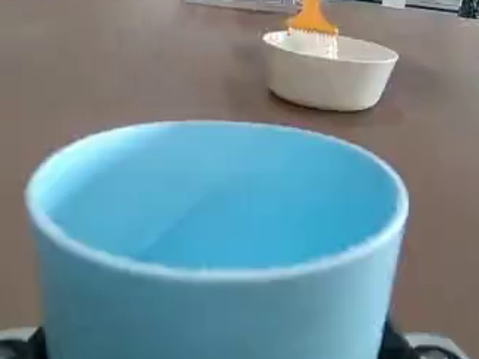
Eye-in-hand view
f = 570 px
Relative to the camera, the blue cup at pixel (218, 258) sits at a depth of 139 mm.
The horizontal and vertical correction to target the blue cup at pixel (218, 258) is 1 mm to the left and 15 mm up.
